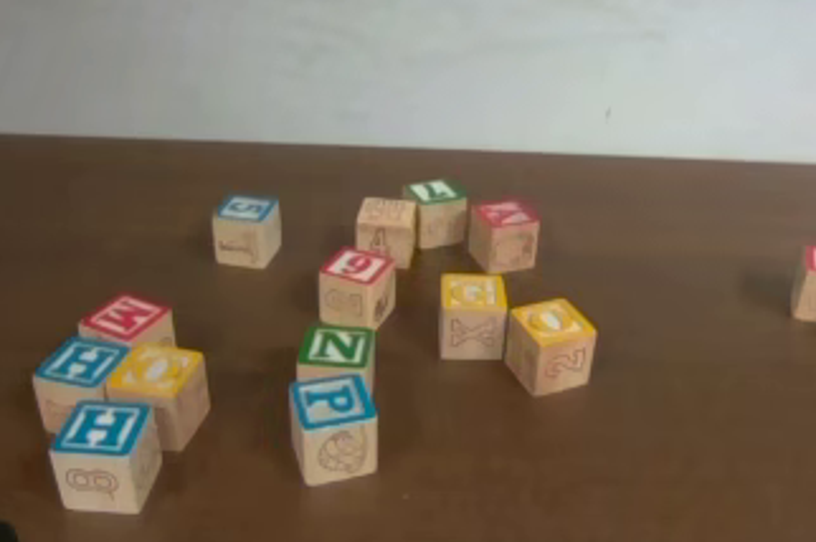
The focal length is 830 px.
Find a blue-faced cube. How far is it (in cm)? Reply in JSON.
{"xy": [102, 449], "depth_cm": 29.9}
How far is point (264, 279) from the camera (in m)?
0.46
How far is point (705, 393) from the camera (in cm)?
38.8
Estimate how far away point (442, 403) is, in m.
0.38
